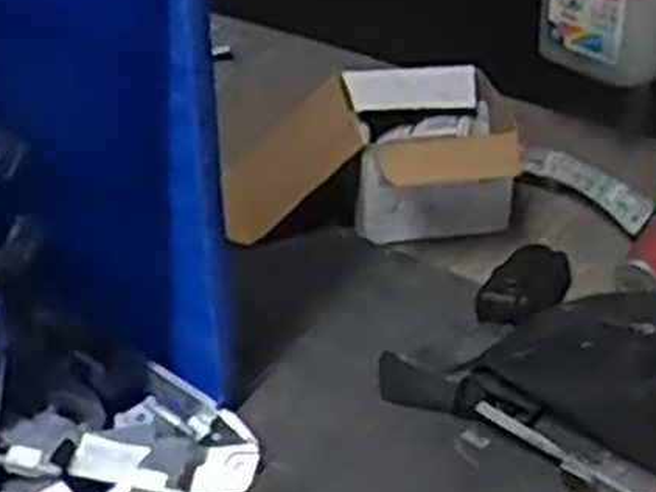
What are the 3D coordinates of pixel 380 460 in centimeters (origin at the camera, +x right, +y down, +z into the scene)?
(3.5, 14.4, 72.4)

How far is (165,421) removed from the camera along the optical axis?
0.675 m

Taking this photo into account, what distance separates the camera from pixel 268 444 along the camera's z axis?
729 mm

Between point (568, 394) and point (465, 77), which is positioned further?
point (465, 77)

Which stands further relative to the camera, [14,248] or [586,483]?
[14,248]

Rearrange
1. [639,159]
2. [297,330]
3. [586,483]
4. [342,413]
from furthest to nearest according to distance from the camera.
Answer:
[639,159] → [297,330] → [342,413] → [586,483]

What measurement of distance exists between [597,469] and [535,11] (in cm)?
57.7

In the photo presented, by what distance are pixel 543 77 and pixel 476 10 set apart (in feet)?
0.455

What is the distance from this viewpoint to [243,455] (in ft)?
2.029

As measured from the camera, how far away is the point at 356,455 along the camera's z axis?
0.724 m

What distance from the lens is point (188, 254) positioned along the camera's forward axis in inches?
26.69

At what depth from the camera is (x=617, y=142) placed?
1119 millimetres

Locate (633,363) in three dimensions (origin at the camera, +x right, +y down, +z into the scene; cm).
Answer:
(19.2, 7.4, 67.0)

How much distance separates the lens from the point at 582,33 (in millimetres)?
1012

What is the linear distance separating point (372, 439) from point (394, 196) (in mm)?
253

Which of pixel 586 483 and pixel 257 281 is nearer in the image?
pixel 586 483

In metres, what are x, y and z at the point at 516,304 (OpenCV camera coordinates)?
(0.144, 0.044, 0.821)

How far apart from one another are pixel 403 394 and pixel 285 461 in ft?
0.339

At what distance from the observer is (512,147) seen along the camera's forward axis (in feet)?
2.983

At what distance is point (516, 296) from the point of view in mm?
817

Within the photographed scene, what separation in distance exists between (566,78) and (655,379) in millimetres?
509

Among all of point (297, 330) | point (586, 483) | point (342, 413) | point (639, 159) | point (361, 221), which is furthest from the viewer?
point (639, 159)

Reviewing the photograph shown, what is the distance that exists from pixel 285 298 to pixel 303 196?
103mm
